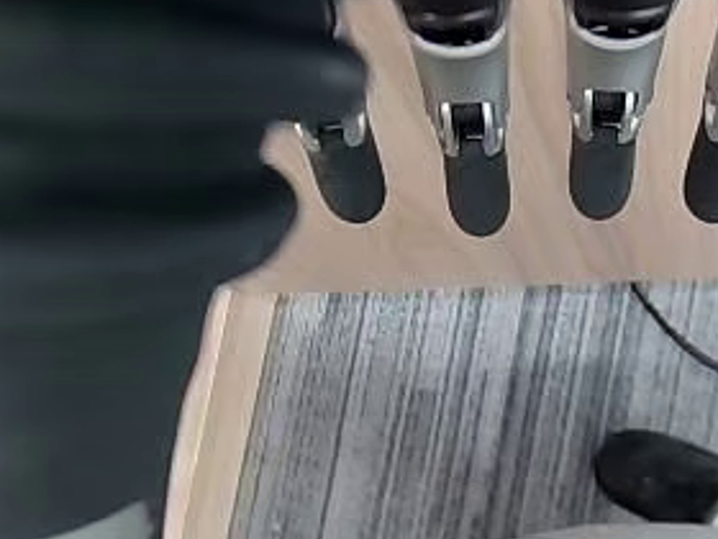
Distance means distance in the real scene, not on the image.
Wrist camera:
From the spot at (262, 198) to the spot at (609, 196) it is 14.1 cm.
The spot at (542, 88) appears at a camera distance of 32.6 cm.
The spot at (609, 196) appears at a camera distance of 18.8 cm.
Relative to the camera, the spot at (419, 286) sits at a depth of 64.8 cm.
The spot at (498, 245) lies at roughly 53.1 cm from the camera.
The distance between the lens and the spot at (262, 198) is 6.5 cm.
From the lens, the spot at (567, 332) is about 62.5 cm away.
